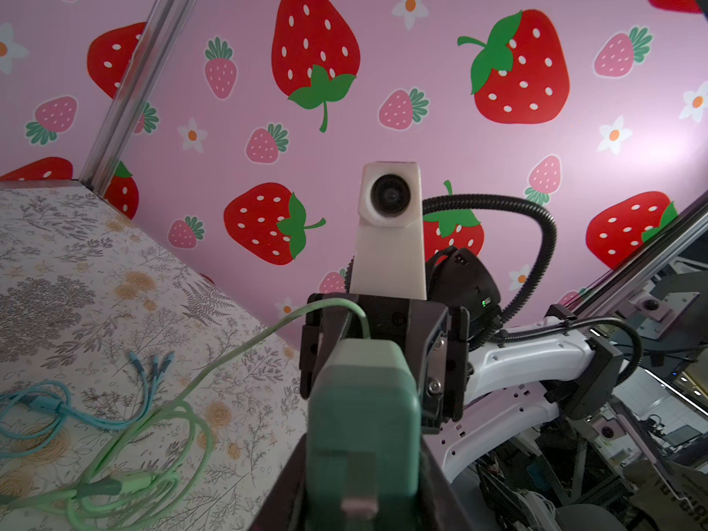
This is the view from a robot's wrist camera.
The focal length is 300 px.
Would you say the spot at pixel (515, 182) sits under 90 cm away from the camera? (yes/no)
Yes.
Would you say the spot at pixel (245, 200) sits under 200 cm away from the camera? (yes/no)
Yes.
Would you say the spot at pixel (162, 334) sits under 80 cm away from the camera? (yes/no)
Yes.
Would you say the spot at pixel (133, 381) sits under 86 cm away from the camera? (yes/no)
Yes.
